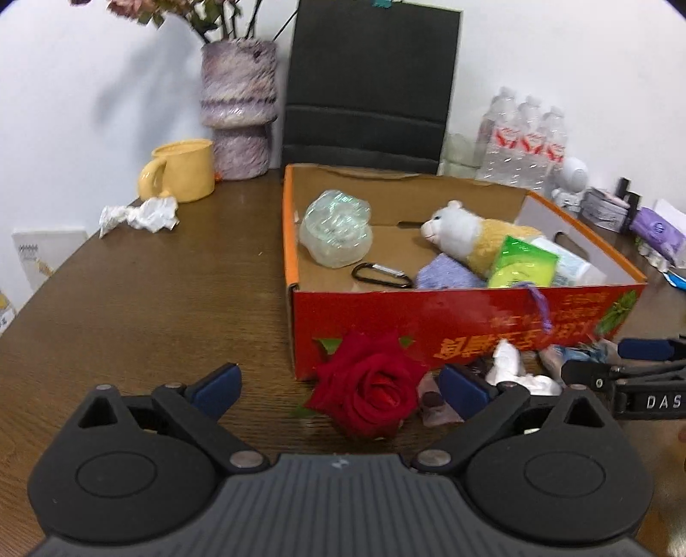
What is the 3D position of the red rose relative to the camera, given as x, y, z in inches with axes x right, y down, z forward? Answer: 0.6, 1.8, 5.6
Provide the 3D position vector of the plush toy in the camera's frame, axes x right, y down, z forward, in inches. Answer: 4.7, -2.1, 11.7
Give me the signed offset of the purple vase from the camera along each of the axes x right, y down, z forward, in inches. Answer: -6.2, -10.6, 16.5
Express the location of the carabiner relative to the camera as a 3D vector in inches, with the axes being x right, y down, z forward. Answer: 1.5, -0.5, 11.6
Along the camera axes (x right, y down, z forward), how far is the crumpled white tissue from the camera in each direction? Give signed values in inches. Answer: 4.4, 2.0, 7.0
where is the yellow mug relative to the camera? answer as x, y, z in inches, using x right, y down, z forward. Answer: -8.6, -6.3, 15.1
